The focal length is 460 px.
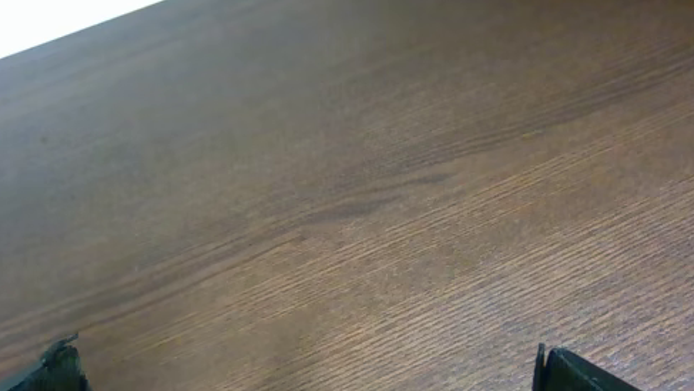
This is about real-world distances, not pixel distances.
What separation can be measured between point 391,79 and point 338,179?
0.375ft

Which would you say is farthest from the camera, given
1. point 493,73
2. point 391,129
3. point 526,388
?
point 493,73

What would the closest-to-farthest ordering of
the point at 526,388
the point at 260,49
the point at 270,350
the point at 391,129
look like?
the point at 526,388, the point at 270,350, the point at 391,129, the point at 260,49

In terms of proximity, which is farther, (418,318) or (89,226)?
(89,226)

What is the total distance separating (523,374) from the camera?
8.35 inches

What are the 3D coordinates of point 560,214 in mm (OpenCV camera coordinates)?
(120, 11, 268)

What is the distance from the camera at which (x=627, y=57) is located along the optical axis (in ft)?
1.17

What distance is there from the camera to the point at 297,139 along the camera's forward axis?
34.0cm

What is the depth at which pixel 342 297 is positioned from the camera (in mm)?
248

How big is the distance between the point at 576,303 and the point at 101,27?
551 millimetres

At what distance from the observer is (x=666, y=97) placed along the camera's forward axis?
0.32 m

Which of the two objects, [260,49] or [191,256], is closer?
[191,256]

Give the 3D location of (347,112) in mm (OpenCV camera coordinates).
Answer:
(-1, -63, 354)

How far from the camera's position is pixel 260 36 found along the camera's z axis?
0.45m

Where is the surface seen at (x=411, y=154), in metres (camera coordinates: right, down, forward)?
(0.042, -0.027, 0.315)

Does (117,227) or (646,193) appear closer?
(646,193)

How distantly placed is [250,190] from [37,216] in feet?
0.52

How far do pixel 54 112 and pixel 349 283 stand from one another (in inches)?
13.31

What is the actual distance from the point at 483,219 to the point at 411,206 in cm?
4.2

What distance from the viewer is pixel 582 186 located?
0.28m

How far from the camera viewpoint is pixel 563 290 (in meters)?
0.24

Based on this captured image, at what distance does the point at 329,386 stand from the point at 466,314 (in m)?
0.08

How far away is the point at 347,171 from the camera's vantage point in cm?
31.1
